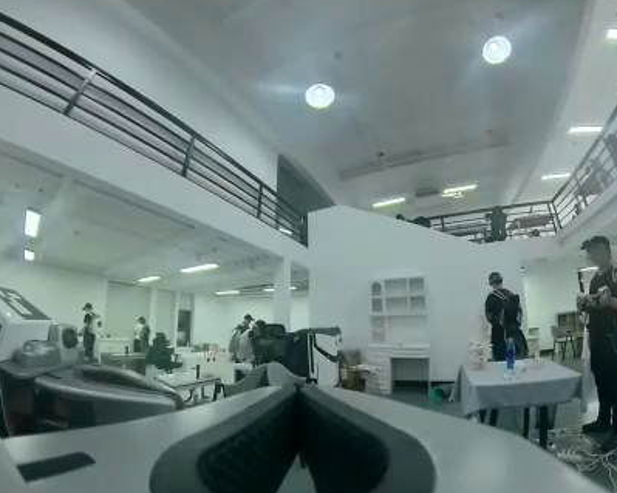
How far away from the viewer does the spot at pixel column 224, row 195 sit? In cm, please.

416.6

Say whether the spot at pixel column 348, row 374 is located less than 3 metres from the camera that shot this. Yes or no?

no

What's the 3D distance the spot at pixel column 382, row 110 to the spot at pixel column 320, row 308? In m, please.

5.303

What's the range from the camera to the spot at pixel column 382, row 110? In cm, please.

566.0

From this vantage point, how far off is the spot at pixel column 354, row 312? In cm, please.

470.0

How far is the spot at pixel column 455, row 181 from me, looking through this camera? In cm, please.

826.0

